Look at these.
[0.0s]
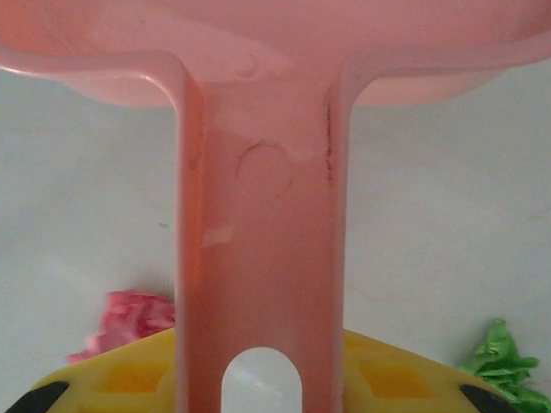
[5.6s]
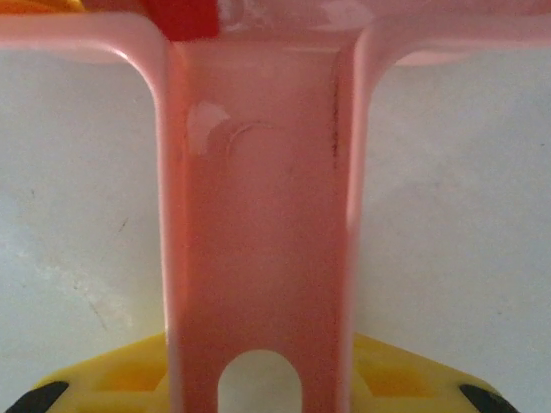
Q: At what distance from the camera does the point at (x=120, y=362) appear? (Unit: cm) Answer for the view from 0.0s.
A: approx. 7.1 cm
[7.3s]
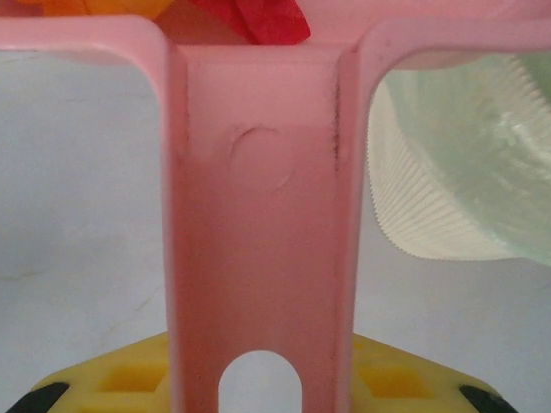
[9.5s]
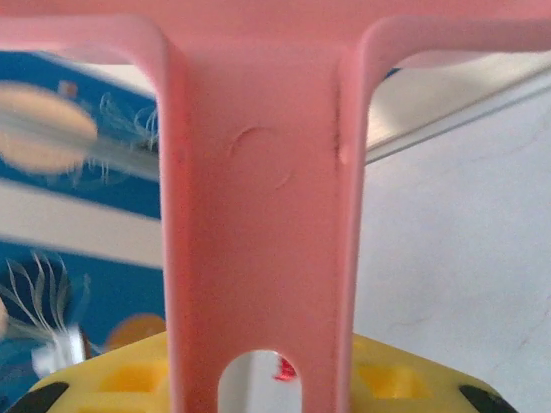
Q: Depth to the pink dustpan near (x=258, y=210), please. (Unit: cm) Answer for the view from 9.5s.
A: approx. 5.6 cm
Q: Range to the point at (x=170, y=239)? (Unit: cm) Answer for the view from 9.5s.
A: approx. 5.1 cm
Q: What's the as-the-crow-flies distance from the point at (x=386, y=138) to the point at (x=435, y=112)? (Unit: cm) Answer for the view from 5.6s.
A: approx. 1.2 cm
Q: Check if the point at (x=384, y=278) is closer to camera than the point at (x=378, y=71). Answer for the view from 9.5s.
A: no
